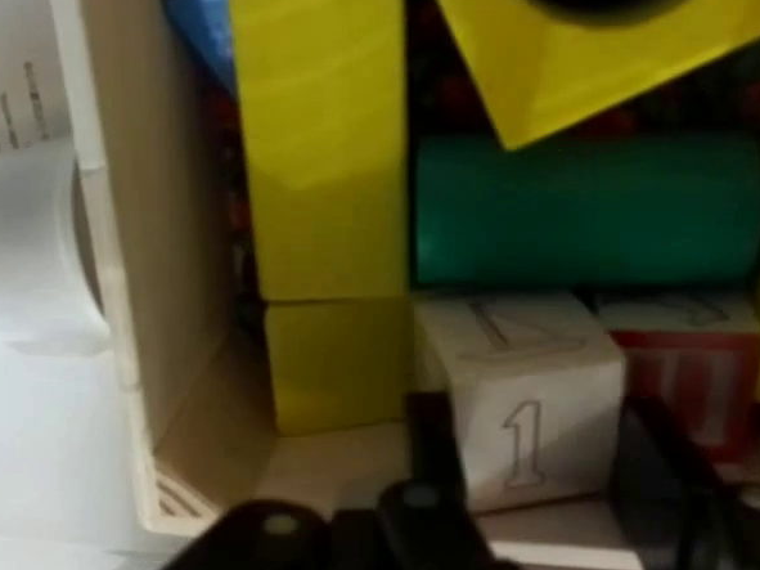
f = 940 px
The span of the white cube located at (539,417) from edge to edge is 0.031 m.
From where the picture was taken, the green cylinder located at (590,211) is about 0.167 m away.
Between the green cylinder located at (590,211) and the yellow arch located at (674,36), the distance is 0.032 m.
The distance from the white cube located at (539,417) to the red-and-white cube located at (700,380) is 0.031 m.
